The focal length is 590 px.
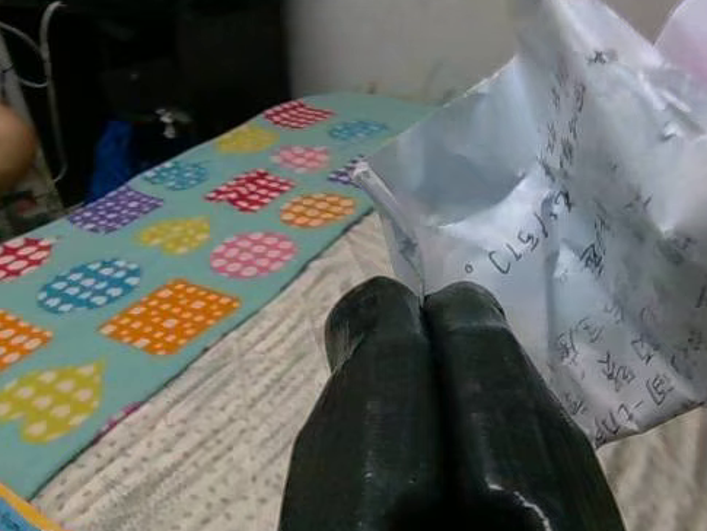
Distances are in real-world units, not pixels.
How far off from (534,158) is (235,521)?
0.485m

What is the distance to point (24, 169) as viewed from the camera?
113.8cm

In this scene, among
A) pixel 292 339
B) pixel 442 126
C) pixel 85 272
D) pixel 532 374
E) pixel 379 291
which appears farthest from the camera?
pixel 85 272

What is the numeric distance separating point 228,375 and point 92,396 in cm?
14.9

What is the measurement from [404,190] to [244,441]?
1.705 ft

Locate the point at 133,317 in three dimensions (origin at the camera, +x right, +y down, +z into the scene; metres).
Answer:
(-0.289, 0.069, 0.789)

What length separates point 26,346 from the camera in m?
0.750

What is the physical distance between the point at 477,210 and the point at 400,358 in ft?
0.214

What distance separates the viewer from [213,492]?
545mm

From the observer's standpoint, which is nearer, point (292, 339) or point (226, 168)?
point (292, 339)

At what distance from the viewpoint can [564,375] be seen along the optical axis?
0.391 ft

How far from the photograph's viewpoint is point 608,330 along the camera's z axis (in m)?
0.111

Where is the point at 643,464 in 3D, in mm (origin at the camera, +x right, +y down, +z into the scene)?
(270, 185, 536)

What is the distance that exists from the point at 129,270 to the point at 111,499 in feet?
1.356

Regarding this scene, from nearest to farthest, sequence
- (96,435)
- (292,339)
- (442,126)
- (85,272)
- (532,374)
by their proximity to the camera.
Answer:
(532,374) < (442,126) < (96,435) < (292,339) < (85,272)

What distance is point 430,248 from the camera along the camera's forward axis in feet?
0.418

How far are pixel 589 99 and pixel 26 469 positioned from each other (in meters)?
0.645

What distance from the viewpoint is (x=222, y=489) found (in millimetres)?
545

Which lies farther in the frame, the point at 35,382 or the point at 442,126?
the point at 35,382

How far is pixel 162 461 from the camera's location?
1.906 ft

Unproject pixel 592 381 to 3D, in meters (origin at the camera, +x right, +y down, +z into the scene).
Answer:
(0.047, 0.023, 0.115)

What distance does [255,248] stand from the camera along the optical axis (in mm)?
919
